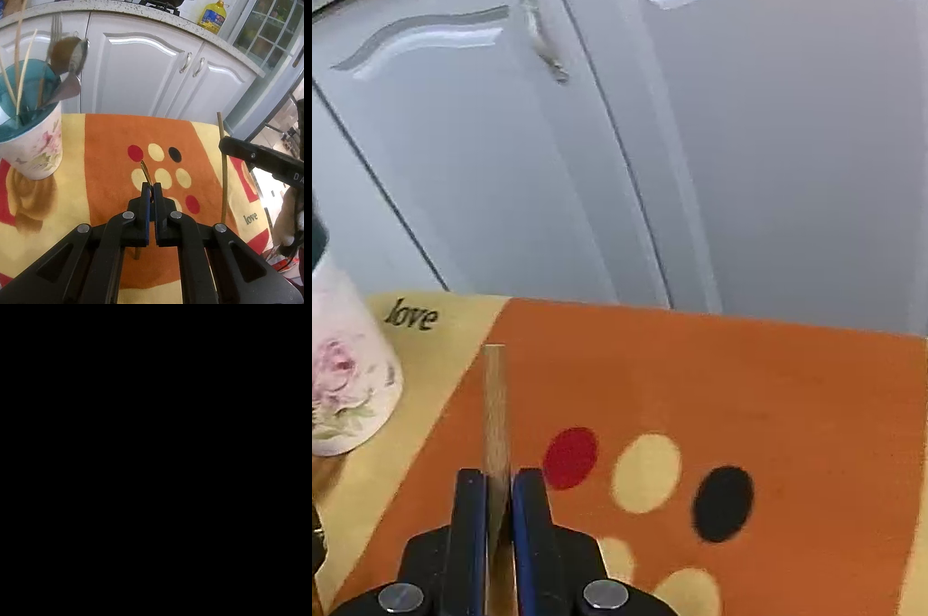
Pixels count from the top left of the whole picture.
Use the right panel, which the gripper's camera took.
How much distance separates the camera from the spot at 377,231 in centimetres? No need to be exact. -> Around 86cm.
Farther one, the spot at 675,465 or the spot at 520,563? -> The spot at 675,465.
Under 24cm from the camera, the spot at 802,90? -> No.
Is the distance from the camera to the spot at 335,192 smaller than the distance from the camera to the spot at 774,498? -> No.
